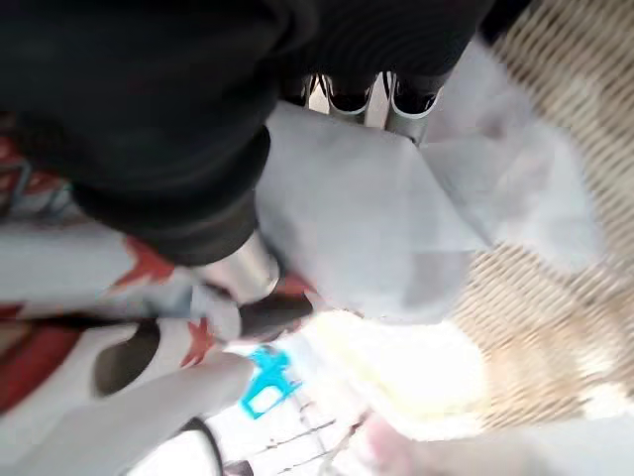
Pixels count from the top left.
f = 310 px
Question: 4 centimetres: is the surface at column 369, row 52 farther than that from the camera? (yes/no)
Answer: yes

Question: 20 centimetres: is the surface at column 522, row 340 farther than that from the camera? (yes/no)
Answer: yes

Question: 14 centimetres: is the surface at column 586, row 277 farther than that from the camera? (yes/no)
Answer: yes

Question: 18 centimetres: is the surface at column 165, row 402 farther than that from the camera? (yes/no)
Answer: no

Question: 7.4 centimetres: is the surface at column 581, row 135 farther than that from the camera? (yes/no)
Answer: yes

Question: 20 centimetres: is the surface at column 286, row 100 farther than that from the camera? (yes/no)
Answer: no

